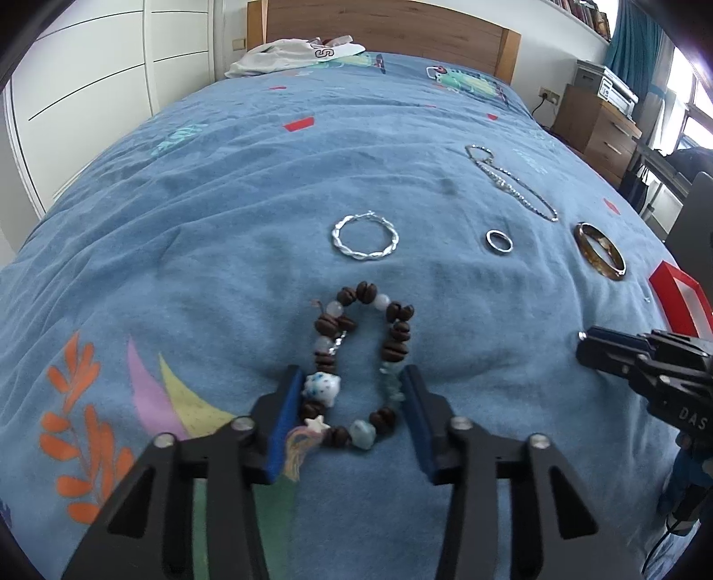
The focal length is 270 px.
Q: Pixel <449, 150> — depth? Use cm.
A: approximately 26.1 cm
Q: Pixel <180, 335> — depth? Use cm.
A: approximately 11.4 cm
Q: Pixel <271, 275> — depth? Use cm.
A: approximately 13.8 cm
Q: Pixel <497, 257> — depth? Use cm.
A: approximately 16.2 cm
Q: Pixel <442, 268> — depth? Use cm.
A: approximately 15.0 cm
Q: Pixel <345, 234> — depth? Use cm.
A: approximately 16.0 cm
